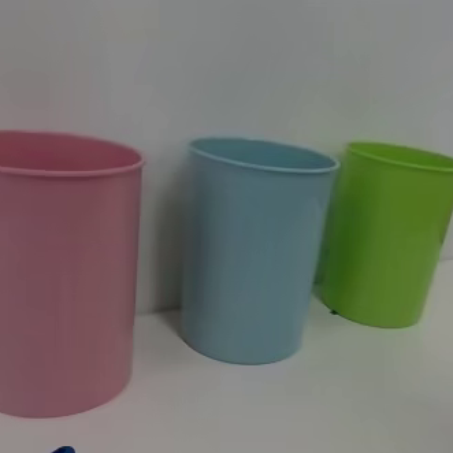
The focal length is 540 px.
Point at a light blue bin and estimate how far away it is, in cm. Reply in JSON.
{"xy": [249, 247], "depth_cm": 54.7}
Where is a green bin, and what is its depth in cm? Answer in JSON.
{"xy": [387, 233], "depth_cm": 68.7}
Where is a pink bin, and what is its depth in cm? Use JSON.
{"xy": [41, 268], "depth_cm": 42.2}
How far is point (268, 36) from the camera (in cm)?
61.9
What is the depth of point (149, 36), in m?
0.546
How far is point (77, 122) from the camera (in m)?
0.544
